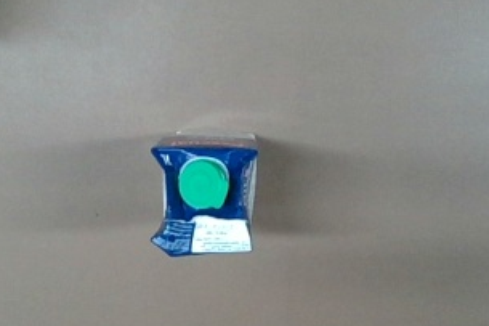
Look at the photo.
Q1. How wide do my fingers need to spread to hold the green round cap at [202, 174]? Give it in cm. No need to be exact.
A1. I'd say 3 cm.

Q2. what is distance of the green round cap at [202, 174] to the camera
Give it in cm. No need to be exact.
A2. It's about 39 cm away.

